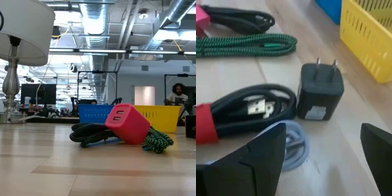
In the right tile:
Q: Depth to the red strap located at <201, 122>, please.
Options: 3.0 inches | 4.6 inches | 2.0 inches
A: 4.6 inches
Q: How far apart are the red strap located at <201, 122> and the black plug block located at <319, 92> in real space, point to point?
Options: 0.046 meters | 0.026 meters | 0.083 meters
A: 0.083 meters
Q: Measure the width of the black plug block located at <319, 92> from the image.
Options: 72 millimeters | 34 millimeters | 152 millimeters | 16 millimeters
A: 34 millimeters
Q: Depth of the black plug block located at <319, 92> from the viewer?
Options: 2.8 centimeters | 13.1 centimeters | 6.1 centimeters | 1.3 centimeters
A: 13.1 centimeters
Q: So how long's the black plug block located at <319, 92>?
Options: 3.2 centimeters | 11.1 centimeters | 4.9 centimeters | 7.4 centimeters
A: 4.9 centimeters
